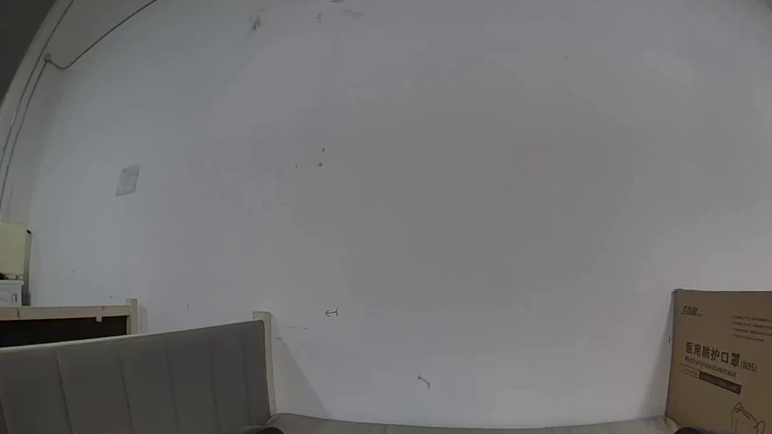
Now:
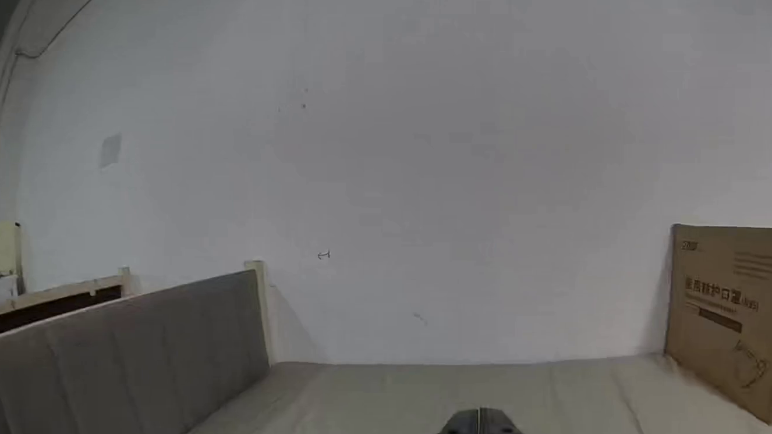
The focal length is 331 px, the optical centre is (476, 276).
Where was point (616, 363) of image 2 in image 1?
[616, 428]
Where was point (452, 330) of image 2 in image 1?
[454, 393]
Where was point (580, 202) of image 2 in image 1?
[583, 270]
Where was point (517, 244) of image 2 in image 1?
[521, 311]
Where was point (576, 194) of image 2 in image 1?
[579, 263]
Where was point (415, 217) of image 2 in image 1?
[423, 282]
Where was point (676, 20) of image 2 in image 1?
[677, 86]
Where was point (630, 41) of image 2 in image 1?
[633, 110]
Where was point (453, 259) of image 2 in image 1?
[458, 325]
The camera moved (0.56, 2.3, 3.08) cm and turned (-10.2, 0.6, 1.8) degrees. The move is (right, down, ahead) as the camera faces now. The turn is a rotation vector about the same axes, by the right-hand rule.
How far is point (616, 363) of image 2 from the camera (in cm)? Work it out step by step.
Same point in image 1: (616, 428)
Lens distortion: too large to triangulate
Depth by eye ≈ 107.1 cm
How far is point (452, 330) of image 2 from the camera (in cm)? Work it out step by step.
Same point in image 1: (454, 393)
Lens distortion: small
Corrected for the turn = (454, 393) rotated by (10.2, -0.6, -1.8) degrees = (454, 331)
Disparity in x = 454 − 452 = 2 px, too small to triangulate
Depth by eye ≈ 110.7 cm
